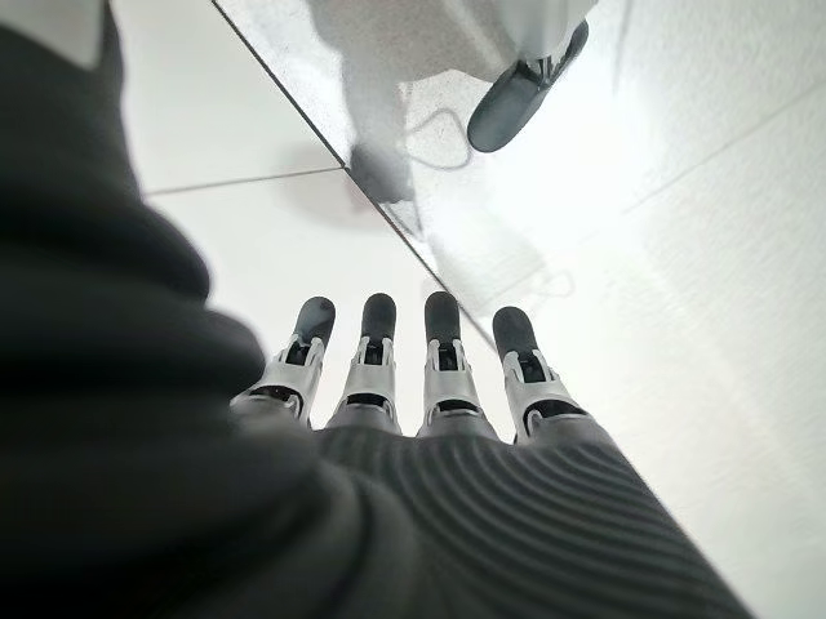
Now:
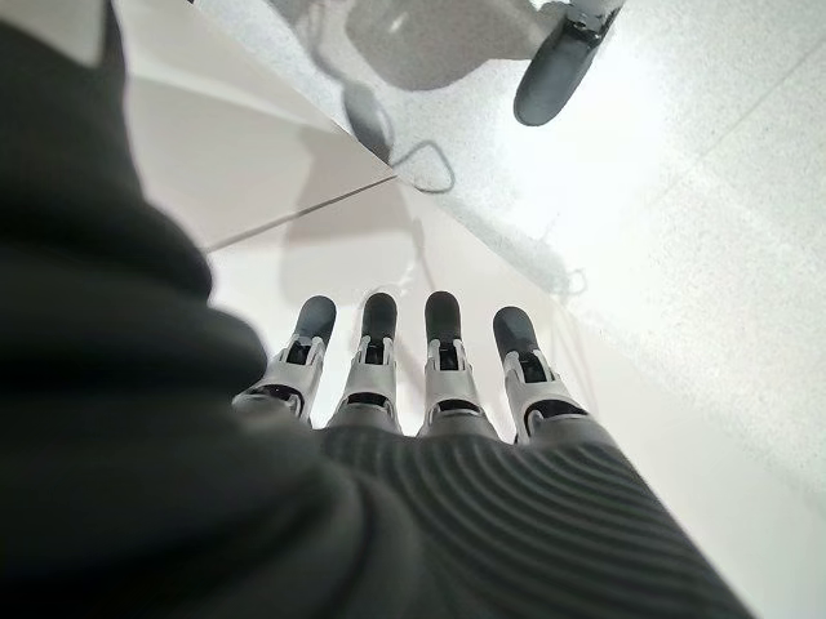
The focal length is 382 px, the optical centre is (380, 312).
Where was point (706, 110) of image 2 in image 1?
[634, 170]
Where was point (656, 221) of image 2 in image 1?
[574, 262]
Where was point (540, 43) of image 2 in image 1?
[500, 72]
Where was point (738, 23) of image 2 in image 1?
[680, 95]
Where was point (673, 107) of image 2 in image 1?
[606, 161]
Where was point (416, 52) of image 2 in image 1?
[386, 53]
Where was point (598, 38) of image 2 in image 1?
[546, 81]
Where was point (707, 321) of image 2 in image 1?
[603, 361]
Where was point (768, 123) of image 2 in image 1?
[687, 193]
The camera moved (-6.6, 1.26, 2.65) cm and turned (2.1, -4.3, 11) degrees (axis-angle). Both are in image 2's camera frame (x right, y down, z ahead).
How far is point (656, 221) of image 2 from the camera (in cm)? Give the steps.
Same point in image 1: (574, 262)
Lens distortion: small
Corrected for the turn = (574, 262) rotated by (-2.1, 4.3, -11) degrees = (598, 234)
Disparity in x = 598 - 656 = -58 px
Pixels from centre = 598 - 380 = 218 px
Depth = (focal length × move right - pixels from centre × move ahead) / disparity = (382 × (-6.6) - 218 × 2.65) / (-58) = (-2521.2 - 577.7) / (-58) = -3098.9 / (-58) = 53.4 cm
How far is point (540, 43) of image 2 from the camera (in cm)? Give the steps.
Same point in image 1: (500, 72)
Lens distortion: small
Corrected for the turn = (500, 72) rotated by (-2.1, 4.3, -11) degrees = (482, 65)
Disparity in x = 482 - 540 = -58 px
Pixels from centre = 482 - 380 = 102 px
Depth = (focal length × move right - pixels from centre × move ahead) / disparity = (382 × (-6.6) - 102 × 2.65) / (-58) = (-2521.2 - 270.3) / (-58) = -2791.5 / (-58) = 48.1 cm
